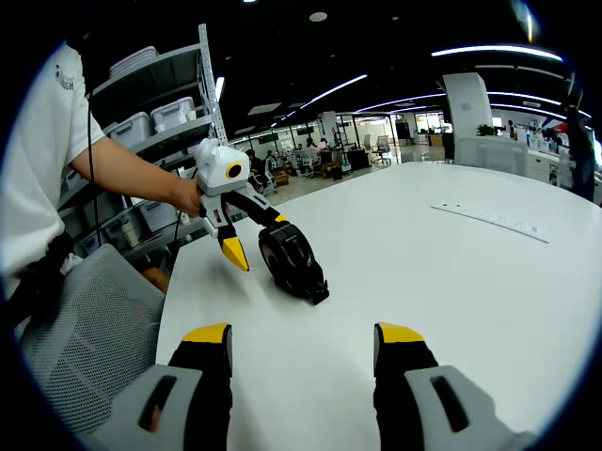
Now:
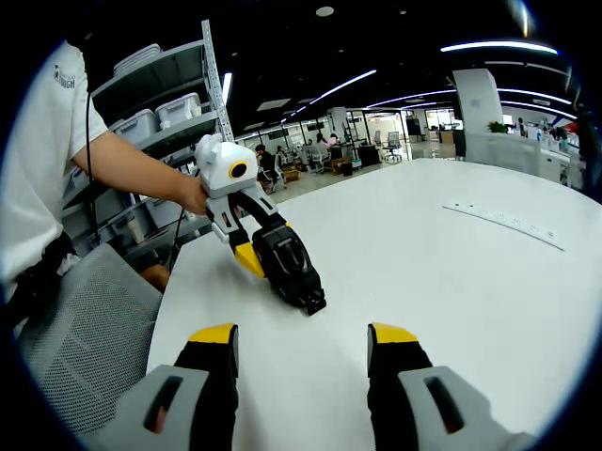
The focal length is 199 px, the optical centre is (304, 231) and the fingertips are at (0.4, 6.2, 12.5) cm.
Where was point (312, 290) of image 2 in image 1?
[316, 282]
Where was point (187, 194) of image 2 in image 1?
[183, 196]
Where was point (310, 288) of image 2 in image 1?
[314, 280]
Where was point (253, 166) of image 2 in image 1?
[247, 168]
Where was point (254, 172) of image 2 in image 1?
[247, 174]
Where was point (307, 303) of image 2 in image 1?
[312, 293]
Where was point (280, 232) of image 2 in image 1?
[286, 229]
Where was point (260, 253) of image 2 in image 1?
[268, 248]
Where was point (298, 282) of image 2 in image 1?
[304, 275]
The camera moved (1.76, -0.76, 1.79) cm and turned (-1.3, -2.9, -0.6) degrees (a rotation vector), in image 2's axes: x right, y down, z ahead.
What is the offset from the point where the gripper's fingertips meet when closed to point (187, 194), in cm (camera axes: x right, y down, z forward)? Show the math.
Match in image 1: (183, 196)
Lens distortion: too large to triangulate
Depth by eye ~ 27.0 cm
Right of the camera ~ -18.3 cm
Down from the camera ~ -5.7 cm
Offset = (right, down, depth) - fingertips = (-18.3, -5.7, 27.0) - (0.4, 6.2, 12.5) = (-18.7, -11.9, 14.5) cm
Would closing now pinch that exact spot? no
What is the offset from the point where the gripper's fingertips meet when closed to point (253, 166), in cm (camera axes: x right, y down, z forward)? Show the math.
Match in image 1: (247, 168)
Lens distortion: small
Corrected for the turn = (247, 168) rotated by (1.3, 2.9, 0.6) degrees = (258, 163)
Disparity in x = 258 - 253 = 5 px, too small to triangulate
Depth by eye ~ 25.6 cm
Right of the camera ~ -7.0 cm
Down from the camera ~ -8.8 cm
Offset = (right, down, depth) - fingertips = (-7.0, -8.8, 25.6) - (0.4, 6.2, 12.5) = (-7.4, -15.0, 13.1) cm
Would closing now pinch that exact spot? no
